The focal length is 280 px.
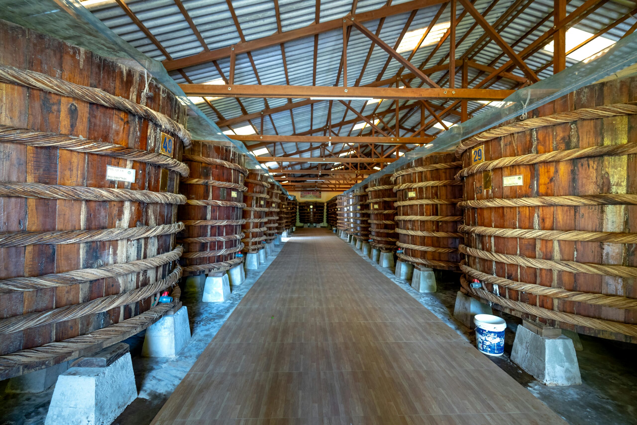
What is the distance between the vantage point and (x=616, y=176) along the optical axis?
8.01 ft

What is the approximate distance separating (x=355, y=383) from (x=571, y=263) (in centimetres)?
233

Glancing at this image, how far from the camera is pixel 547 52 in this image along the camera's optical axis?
30.2 feet

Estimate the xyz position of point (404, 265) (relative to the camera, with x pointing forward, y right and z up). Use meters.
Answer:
(6.76, 2.11, -1.30)

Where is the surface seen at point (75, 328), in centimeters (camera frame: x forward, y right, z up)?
(208, -183, -87)

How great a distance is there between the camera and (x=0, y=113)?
5.78 feet

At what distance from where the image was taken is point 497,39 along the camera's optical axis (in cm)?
705

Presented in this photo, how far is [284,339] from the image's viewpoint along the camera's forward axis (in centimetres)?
349

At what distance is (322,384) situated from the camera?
8.36 feet

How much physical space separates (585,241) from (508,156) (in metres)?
1.11

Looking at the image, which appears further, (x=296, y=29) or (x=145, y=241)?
(x=296, y=29)

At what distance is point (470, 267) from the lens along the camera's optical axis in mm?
3760

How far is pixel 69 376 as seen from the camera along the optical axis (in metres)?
2.01

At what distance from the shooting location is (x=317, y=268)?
27.1 feet

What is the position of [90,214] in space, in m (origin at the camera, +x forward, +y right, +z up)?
(2.15, -1.77, -0.02)

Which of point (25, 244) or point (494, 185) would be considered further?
point (494, 185)

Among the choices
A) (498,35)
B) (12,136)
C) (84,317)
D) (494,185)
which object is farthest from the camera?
(498,35)

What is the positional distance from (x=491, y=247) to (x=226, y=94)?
6841 millimetres

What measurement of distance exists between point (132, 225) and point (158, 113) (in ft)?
3.56

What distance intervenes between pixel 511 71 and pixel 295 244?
12020mm

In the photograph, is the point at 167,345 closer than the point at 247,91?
Yes

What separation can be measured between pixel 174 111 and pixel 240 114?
30.6ft

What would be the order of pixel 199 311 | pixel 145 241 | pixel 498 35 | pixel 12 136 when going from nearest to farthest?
pixel 12 136, pixel 145 241, pixel 199 311, pixel 498 35
